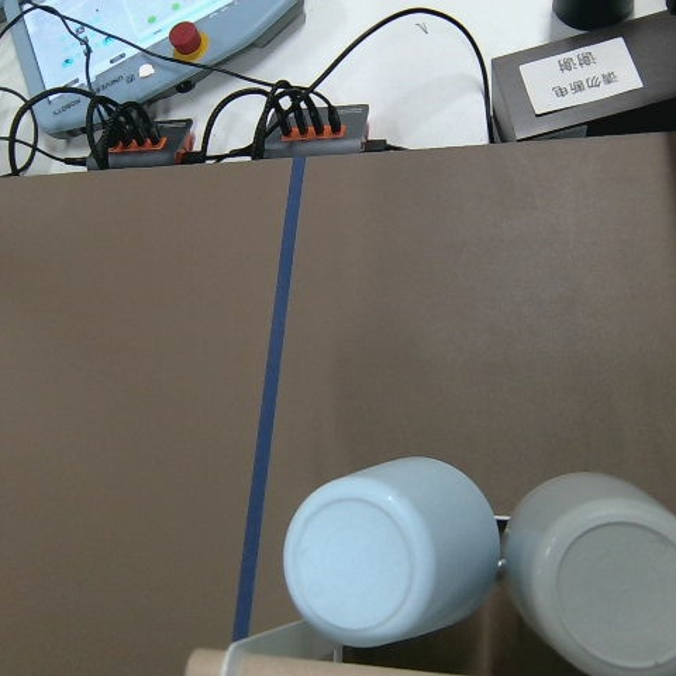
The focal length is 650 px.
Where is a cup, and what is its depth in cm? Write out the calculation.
Position in the image: (390, 549)
Endpoints: (366, 470), (416, 636)
Span in pixels = sqrt((416 - 366)**2 + (636 - 470)**2) = 173 px
Actual span ~ 5.8 cm
Distance from the camera = focal length * actual span / span in pixels = 650 * 5.8 / 173 = 21.8 cm
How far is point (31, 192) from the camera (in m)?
0.52
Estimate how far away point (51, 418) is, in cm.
45.3
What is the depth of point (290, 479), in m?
0.40
